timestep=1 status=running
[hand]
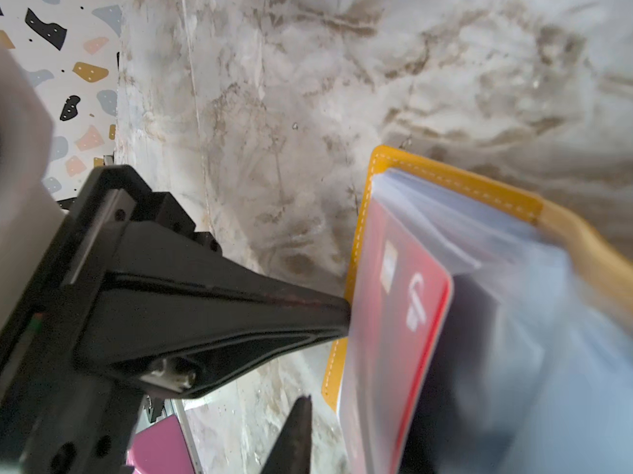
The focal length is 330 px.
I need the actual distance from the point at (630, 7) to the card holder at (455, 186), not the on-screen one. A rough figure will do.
5 centimeters.
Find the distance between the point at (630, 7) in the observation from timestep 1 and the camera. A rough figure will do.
6 centimeters.
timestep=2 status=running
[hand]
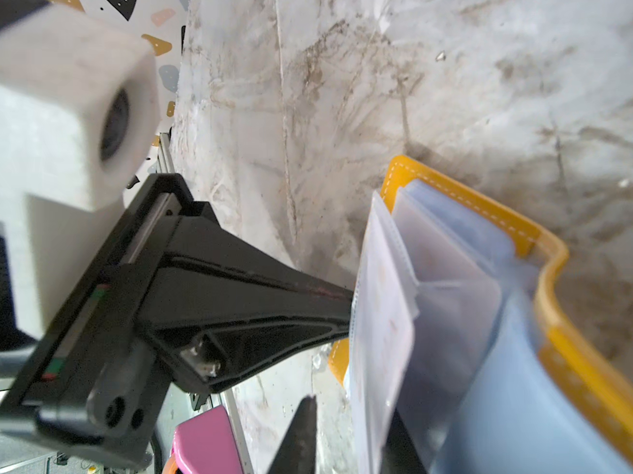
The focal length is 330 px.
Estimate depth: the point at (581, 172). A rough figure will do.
8 centimeters.
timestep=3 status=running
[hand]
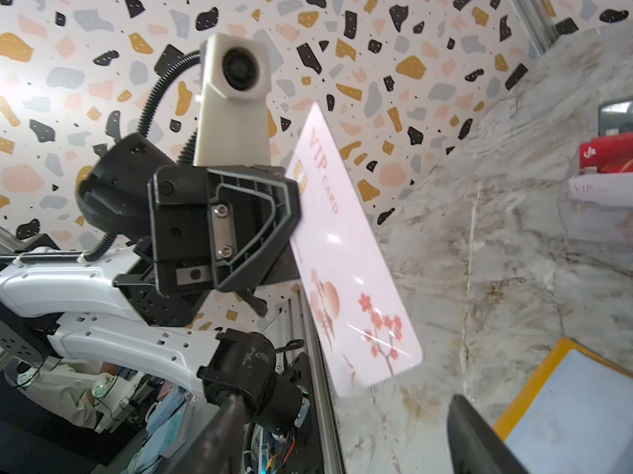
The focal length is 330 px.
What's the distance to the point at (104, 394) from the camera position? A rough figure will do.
119 centimeters.
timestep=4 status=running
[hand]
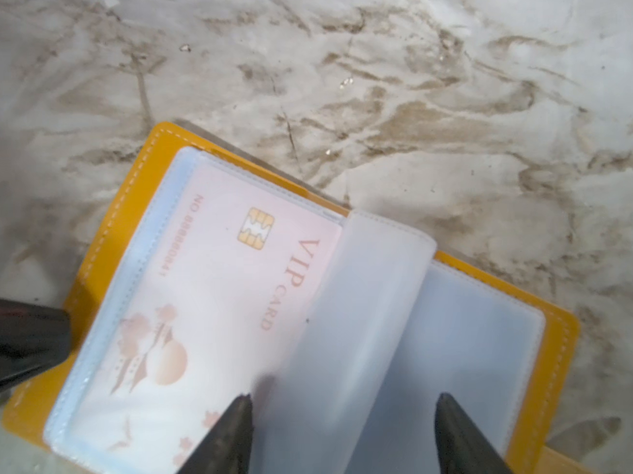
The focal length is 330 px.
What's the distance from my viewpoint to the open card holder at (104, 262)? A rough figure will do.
12 centimeters.
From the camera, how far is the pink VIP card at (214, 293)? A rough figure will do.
11 centimeters.
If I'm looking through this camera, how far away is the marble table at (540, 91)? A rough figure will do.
12 centimeters.
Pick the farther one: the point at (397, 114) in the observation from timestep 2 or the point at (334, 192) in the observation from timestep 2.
The point at (334, 192) in the observation from timestep 2.
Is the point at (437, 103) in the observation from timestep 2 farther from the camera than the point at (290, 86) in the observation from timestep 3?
No.
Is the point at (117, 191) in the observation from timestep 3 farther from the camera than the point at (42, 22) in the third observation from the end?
Yes.
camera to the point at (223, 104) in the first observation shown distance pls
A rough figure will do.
21 centimeters.
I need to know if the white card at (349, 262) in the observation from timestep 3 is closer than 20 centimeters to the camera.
Yes.
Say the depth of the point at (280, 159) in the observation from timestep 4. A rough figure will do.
12 centimeters.
